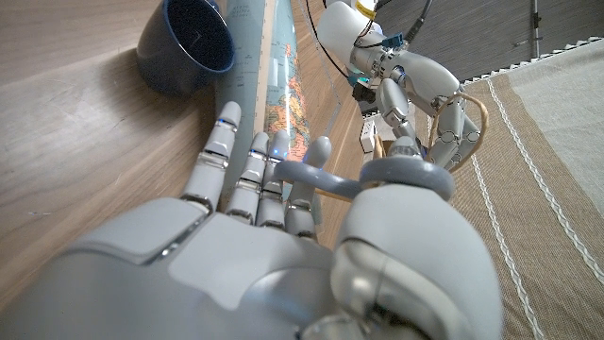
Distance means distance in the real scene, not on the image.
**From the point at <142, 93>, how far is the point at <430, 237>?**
Roughly 13.5 in.

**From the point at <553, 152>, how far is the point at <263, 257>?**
Roughly 31.5 in.

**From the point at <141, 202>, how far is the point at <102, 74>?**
Roughly 5.5 in.

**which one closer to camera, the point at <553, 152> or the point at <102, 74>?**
The point at <102, 74>.

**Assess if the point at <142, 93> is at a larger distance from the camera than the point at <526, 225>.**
No.

